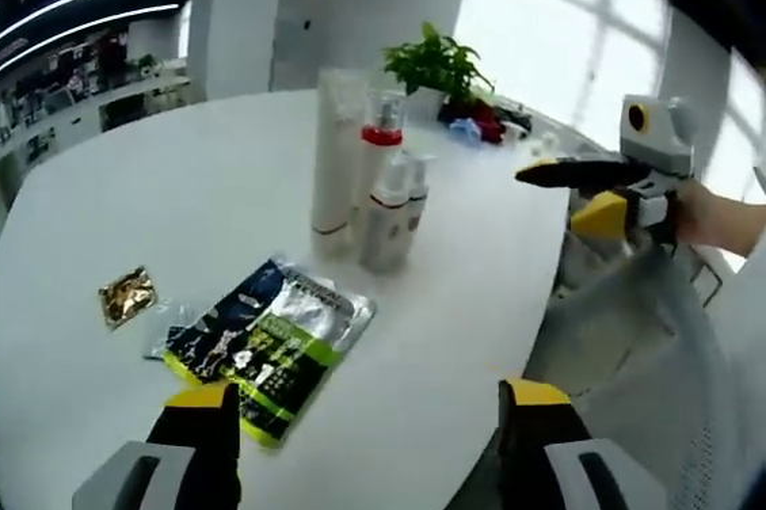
Would the plant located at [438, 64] need a longer hook than the bottle located at [384, 212] to pull it in to the camera?
A. no B. yes
=> B
Would an on-camera flash light the bottle located at [384, 212] less strongly than the plant?
A. no B. yes
=> A
If the gripper ignored the item closer to the image's bottom edge, which of the bottle located at [384, 212] or the plant would it pick?
A. the bottle B. the plant
=> B
If you crop this photo a little at a time from the top edge, which of the plant or the bottle located at [384, 212] gets cut off first?
A. the bottle B. the plant
=> B
